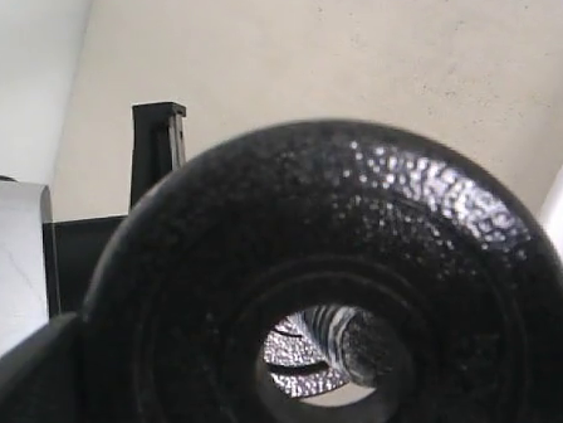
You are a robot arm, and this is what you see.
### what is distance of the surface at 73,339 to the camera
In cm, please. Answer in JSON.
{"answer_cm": 11.3}

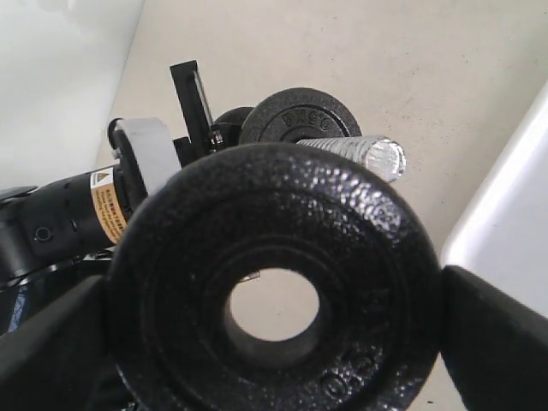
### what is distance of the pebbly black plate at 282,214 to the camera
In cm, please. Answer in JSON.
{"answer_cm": 10.9}

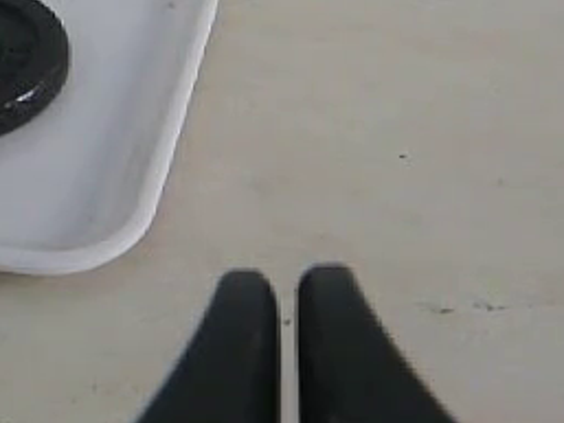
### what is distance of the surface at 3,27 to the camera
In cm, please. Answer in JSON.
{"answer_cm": 42.8}

